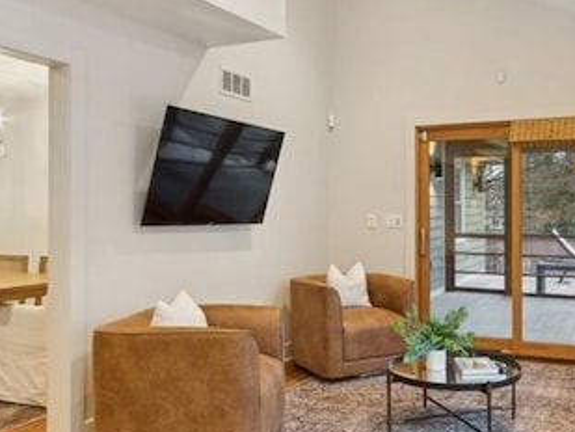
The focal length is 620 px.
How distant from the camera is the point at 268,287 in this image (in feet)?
17.9

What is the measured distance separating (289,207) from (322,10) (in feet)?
6.74

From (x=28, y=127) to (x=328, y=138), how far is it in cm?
346

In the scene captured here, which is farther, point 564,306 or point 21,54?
point 564,306

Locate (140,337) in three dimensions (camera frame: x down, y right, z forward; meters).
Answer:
(0.60, -0.70, 3.22)

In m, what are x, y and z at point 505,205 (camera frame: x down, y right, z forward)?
(-0.10, 2.06, 5.65)

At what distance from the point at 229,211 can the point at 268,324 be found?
1.11m

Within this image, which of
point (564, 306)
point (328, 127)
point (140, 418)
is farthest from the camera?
point (328, 127)

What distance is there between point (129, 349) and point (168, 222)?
1204mm

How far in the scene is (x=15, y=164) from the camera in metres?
7.58

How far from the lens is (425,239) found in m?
5.96

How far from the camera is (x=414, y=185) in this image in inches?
234

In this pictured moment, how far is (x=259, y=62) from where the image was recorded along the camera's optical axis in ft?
17.3

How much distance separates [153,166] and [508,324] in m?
3.53

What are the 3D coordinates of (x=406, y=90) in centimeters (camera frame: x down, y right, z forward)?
(-124, 118, 598)

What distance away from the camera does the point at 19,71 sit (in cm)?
610

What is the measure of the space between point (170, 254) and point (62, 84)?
4.28ft

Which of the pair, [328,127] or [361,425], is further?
[328,127]

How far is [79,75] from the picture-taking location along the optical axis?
145 inches

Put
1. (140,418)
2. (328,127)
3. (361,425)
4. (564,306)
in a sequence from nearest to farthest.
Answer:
(140,418)
(361,425)
(564,306)
(328,127)

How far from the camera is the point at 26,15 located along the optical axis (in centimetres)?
336

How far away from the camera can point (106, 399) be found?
3277 millimetres

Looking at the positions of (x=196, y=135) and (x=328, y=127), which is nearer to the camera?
(x=196, y=135)
